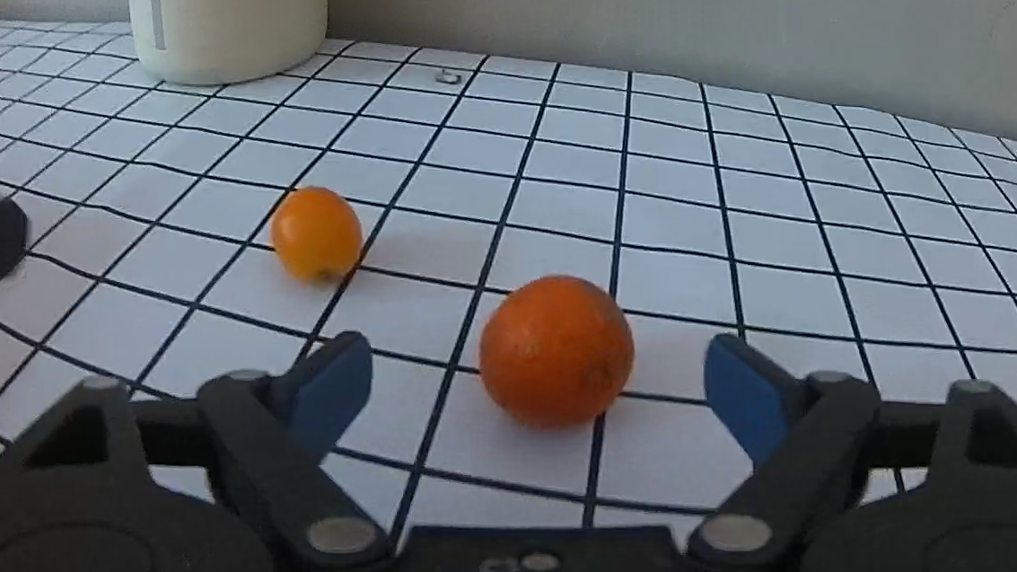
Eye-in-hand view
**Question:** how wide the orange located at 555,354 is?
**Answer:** 40 mm

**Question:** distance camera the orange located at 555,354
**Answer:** 165 mm

